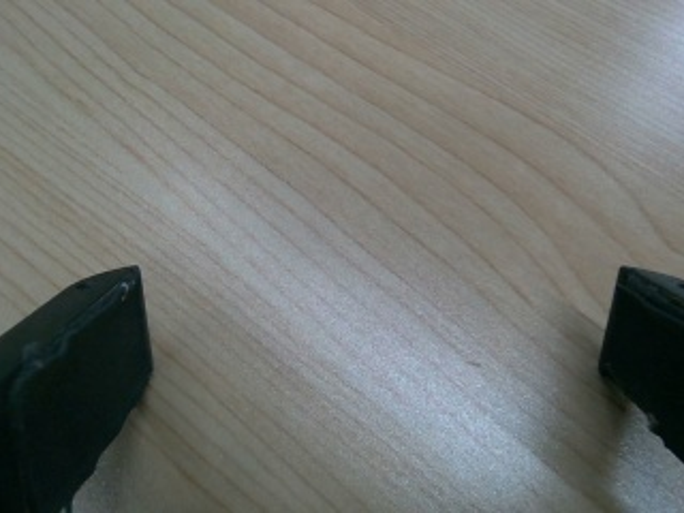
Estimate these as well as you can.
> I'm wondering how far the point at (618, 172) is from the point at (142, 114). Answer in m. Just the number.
0.127
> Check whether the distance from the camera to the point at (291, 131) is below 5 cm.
No.
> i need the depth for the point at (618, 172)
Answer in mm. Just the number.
119
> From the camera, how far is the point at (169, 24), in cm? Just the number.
14.3
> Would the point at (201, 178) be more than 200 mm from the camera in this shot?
No.
